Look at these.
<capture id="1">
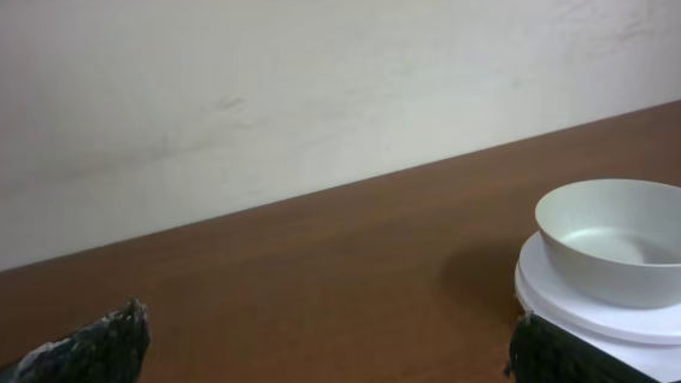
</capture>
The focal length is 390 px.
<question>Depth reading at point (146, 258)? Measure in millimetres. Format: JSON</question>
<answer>{"estimate_mm": 551}</answer>
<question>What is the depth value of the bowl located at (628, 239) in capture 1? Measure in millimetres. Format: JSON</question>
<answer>{"estimate_mm": 326}</answer>
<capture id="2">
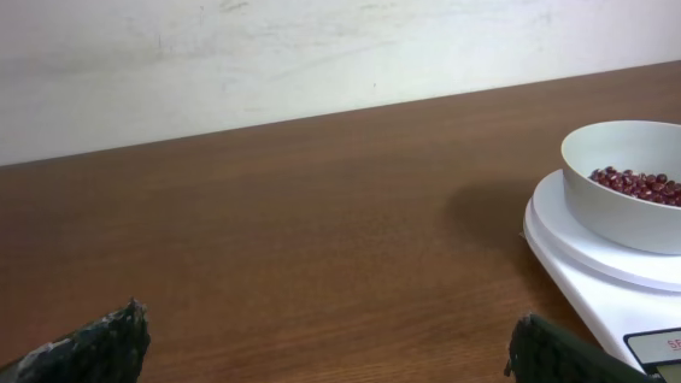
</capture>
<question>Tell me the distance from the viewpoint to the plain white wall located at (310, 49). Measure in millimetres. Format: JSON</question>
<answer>{"estimate_mm": 557}</answer>
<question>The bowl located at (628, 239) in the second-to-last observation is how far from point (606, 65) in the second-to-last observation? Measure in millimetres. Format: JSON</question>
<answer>{"estimate_mm": 454}</answer>
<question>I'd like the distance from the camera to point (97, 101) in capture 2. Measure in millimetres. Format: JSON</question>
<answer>{"estimate_mm": 550}</answer>
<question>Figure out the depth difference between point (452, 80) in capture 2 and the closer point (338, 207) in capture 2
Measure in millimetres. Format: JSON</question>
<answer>{"estimate_mm": 209}</answer>
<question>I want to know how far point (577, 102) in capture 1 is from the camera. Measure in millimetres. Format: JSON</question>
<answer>{"estimate_mm": 665}</answer>
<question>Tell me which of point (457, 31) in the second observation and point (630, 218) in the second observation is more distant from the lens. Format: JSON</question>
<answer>{"estimate": "point (457, 31) in the second observation"}</answer>
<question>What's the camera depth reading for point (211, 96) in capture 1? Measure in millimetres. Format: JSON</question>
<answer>{"estimate_mm": 562}</answer>
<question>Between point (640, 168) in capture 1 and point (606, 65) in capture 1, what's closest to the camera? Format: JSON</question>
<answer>{"estimate": "point (640, 168) in capture 1"}</answer>
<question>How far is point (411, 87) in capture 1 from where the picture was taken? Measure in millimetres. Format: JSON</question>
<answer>{"estimate_mm": 607}</answer>
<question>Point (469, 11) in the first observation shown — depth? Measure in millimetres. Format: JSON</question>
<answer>{"estimate_mm": 580}</answer>
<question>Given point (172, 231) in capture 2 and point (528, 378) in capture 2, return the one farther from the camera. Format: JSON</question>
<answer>{"estimate": "point (172, 231) in capture 2"}</answer>
